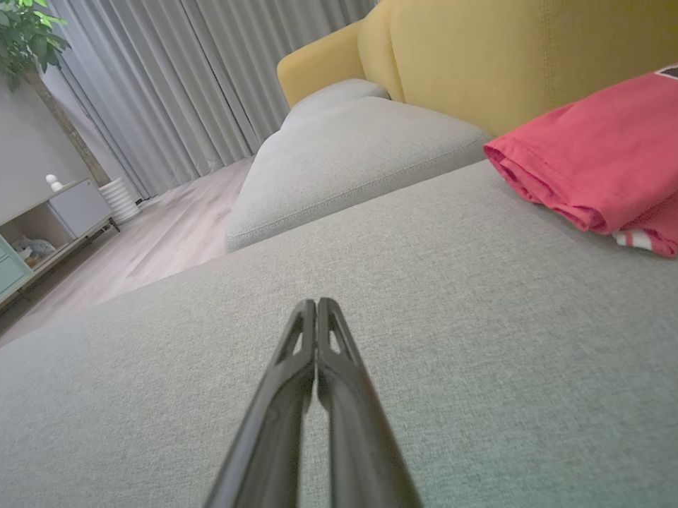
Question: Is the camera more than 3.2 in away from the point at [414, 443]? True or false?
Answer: True

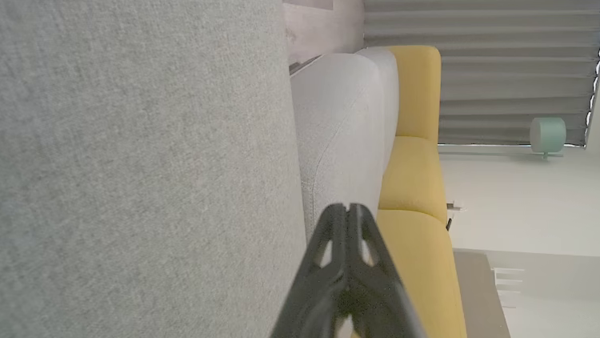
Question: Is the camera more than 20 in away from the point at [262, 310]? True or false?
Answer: False

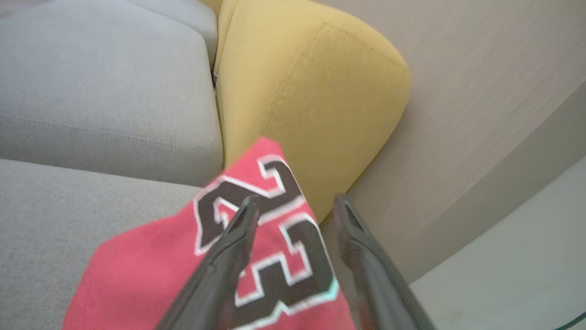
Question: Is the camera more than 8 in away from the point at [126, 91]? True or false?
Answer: True

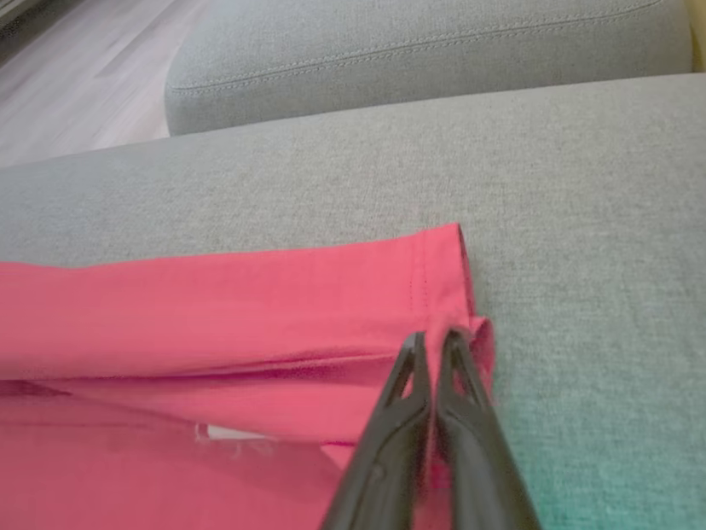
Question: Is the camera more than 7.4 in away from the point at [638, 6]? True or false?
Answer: True

